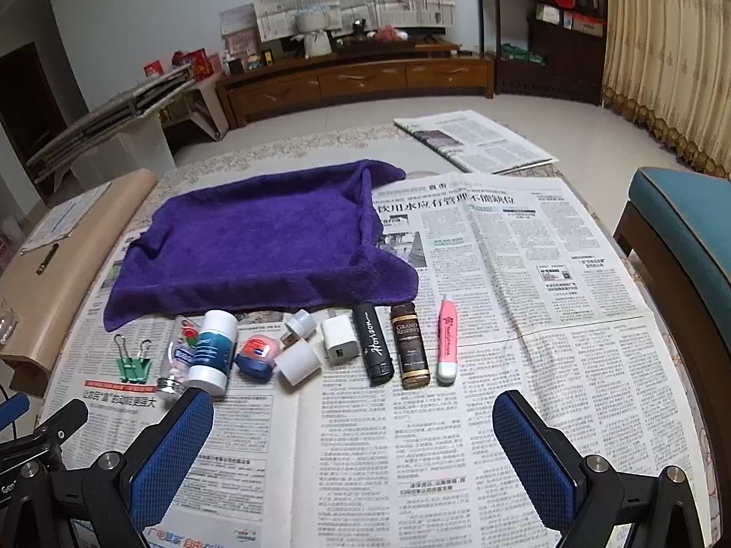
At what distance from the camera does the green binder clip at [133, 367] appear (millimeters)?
288 millimeters
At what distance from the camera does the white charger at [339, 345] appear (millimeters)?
263 millimeters
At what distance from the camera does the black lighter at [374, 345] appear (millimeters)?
272 millimeters
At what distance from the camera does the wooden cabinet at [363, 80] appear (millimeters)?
1753 millimeters
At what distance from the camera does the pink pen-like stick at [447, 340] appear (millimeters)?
263 millimeters
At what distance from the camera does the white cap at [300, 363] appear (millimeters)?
256 millimeters
